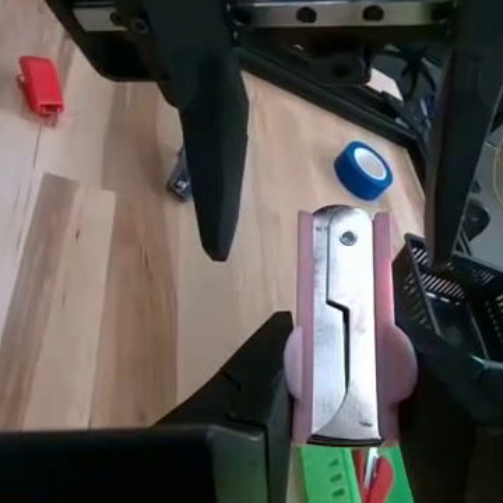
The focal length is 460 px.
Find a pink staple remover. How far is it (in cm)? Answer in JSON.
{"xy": [350, 355], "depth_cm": 8.3}
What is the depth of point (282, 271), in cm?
35.1
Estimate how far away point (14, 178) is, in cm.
26.5
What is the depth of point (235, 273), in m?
0.322
